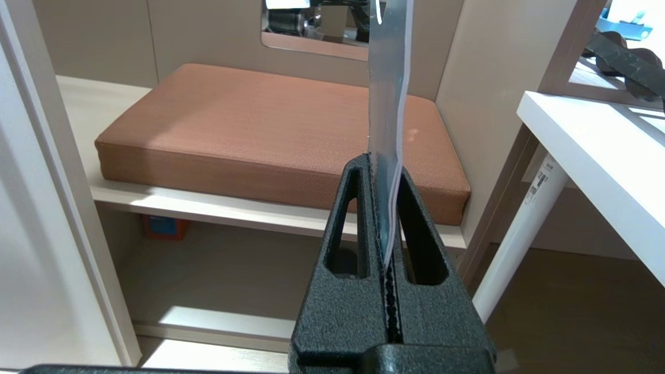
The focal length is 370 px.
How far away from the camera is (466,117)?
2.492ft

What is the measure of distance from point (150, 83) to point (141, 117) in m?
0.394

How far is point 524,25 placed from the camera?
555 mm

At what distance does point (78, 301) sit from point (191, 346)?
0.301 meters

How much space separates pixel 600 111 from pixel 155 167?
2.300 ft

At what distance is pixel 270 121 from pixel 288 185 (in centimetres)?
17.2

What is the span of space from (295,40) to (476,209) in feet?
2.065

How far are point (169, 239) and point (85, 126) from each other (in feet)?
1.201

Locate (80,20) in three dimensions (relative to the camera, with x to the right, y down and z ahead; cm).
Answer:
(-64.9, -43.0, 95.8)

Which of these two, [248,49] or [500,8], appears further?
[248,49]

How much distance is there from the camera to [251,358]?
86.0cm

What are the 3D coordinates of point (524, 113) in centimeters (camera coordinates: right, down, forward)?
(26.1, -10.0, 49.7)

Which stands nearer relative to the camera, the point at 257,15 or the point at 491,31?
the point at 491,31

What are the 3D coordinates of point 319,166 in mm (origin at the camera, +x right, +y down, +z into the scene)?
(-23, -36, 657)

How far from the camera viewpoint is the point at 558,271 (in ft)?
4.049

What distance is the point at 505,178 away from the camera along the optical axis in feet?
1.896

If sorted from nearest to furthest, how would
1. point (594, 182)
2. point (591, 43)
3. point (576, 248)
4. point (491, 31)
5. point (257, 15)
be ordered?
point (594, 182)
point (591, 43)
point (491, 31)
point (257, 15)
point (576, 248)

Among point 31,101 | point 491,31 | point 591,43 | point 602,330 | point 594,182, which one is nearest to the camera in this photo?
point 594,182

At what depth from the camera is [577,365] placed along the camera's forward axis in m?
0.996

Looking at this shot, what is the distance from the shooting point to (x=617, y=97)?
0.501 meters

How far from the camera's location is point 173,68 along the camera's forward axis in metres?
1.017

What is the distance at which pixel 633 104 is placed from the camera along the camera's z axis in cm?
50.3

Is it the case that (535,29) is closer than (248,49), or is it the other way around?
(535,29)
